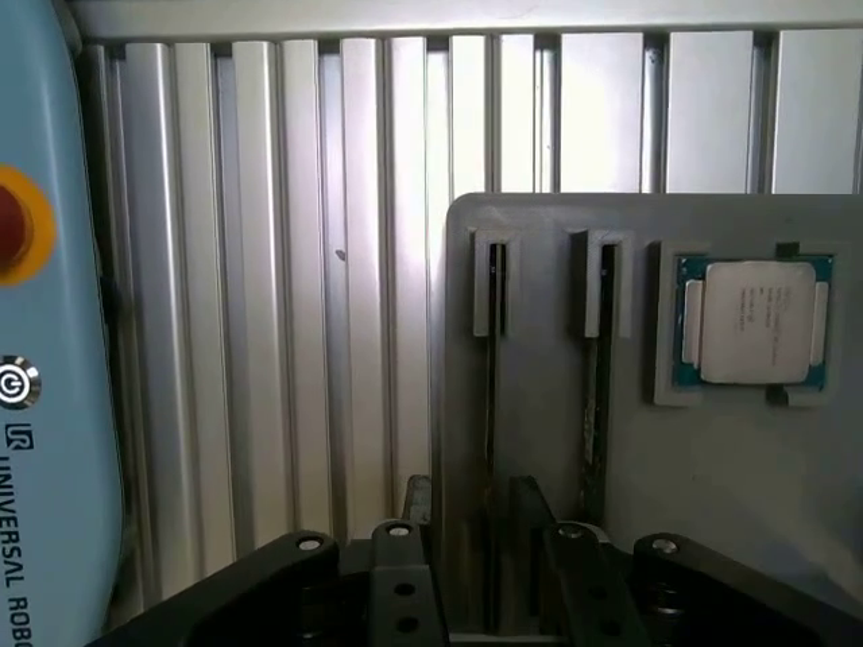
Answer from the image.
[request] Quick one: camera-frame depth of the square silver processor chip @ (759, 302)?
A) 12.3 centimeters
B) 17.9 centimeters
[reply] B
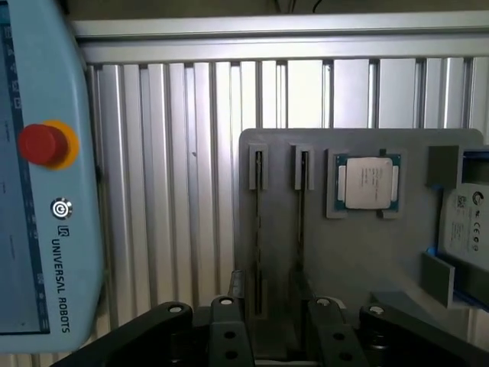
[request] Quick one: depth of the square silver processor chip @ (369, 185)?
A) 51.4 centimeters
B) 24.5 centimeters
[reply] B
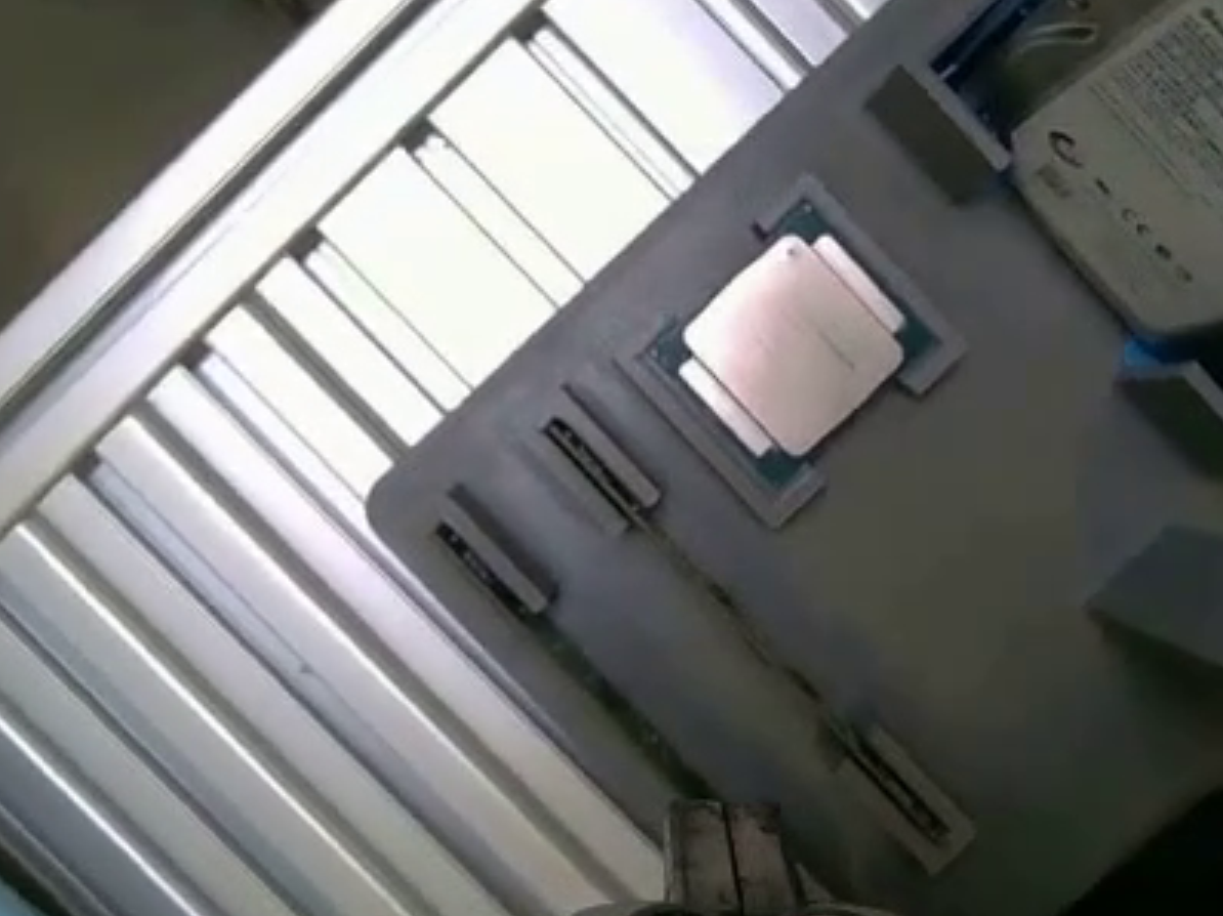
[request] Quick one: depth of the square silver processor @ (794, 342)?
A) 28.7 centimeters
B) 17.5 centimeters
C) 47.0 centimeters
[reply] A
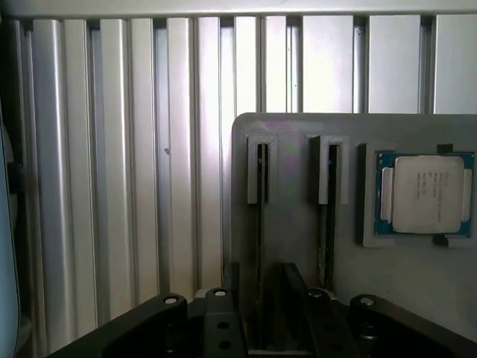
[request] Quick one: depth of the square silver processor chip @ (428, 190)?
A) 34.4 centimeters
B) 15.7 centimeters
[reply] B
